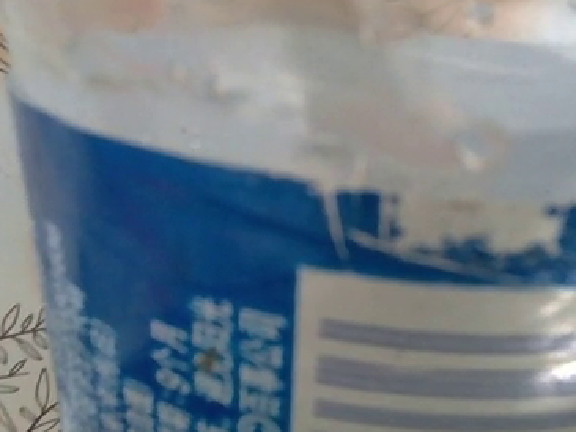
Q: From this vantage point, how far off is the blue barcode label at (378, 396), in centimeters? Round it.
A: The blue barcode label at (378, 396) sits about 4 cm away.
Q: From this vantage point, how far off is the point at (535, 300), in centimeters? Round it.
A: It's about 4 cm away.
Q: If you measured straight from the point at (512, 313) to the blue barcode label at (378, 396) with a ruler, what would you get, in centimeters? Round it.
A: Just about 1 cm.
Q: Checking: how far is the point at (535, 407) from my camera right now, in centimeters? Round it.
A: 4 cm from the camera.
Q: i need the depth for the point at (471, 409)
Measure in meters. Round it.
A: Somewhere near 0.04 m.
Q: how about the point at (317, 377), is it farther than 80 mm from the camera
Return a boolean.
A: False
